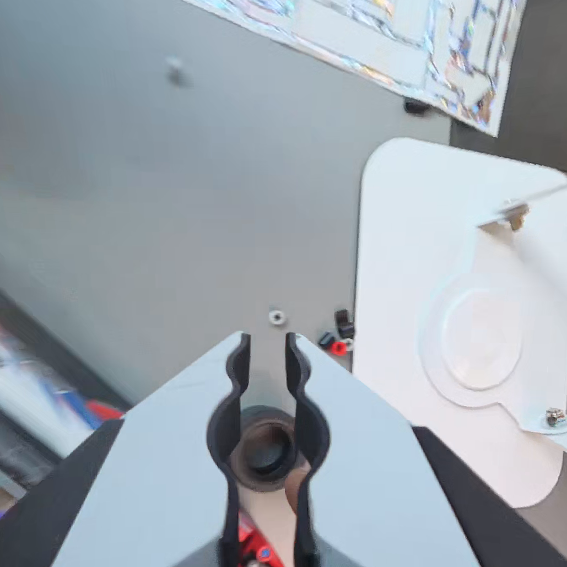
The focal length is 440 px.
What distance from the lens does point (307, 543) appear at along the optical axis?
2.74 inches

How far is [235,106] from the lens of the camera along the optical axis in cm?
25.3

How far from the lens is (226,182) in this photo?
246mm

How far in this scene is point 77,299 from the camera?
21.2cm

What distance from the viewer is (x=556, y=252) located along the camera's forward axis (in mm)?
312

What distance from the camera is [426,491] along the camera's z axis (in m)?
0.07

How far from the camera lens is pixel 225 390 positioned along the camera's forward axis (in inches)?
3.97

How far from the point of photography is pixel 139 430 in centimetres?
8.7

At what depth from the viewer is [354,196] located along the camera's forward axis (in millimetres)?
271
